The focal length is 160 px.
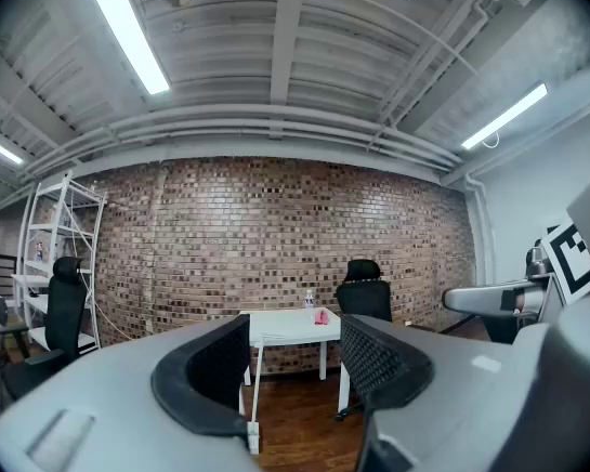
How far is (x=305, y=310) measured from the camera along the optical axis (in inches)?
55.58

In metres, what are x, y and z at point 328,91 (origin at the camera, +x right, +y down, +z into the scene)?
(0.367, -1.596, 1.444)

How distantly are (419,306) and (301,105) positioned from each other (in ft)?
9.28

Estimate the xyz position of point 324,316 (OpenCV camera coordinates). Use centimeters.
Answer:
(20.8, 57.3, 107.2)

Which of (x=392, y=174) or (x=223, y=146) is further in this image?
(x=392, y=174)

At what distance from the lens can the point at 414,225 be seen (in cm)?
187.3

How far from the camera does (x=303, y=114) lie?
4.308 ft

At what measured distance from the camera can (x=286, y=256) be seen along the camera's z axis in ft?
5.02

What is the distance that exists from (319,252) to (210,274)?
1061 mm

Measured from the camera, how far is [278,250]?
1527mm

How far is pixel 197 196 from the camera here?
4.892 ft

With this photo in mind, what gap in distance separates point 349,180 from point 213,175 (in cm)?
150.7

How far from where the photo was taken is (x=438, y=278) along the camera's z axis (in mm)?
1798

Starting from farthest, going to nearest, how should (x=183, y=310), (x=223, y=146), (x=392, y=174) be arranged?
(x=392, y=174)
(x=223, y=146)
(x=183, y=310)

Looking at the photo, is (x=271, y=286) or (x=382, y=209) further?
(x=382, y=209)

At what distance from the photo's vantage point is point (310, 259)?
156.0 centimetres

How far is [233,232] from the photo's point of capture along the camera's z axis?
1490mm

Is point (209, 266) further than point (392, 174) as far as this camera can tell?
No

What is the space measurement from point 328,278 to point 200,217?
1392 mm

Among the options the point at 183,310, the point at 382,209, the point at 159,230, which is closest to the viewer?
the point at 183,310

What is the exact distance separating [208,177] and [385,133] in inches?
76.66

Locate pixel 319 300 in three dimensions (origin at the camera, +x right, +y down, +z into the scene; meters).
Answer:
(0.240, 0.621, 1.493)

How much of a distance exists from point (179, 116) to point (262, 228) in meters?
1.65
